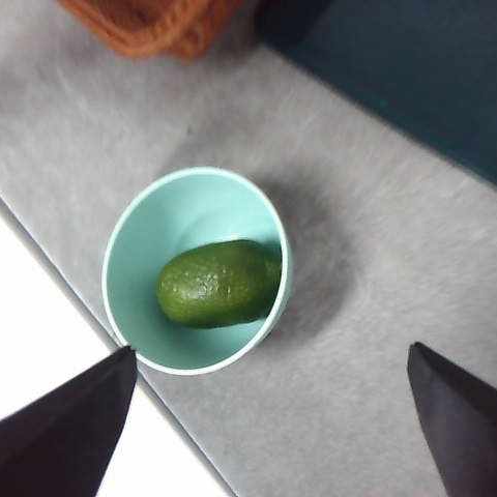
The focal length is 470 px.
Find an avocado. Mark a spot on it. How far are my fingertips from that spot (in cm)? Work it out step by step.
Where the fingertips would meet: at (275, 359), depth: about 12.3 cm
Avocado: at (217, 284), depth: about 26.3 cm
Ahead = object depth - fingertip depth = 26.3 - 12.3 = 14.0 cm
Right of the fingertips: about -3.2 cm
Down from the fingertips: about -0.9 cm
Straight-line distance = sqrt(ahead^2 + right^2 + down^2) = sqrt(14.0^2 + (-3.2)^2 + (-0.9)^2) = 14.4 cm
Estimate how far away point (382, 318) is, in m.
0.278
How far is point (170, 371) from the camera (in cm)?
25.6
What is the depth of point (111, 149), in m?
0.376
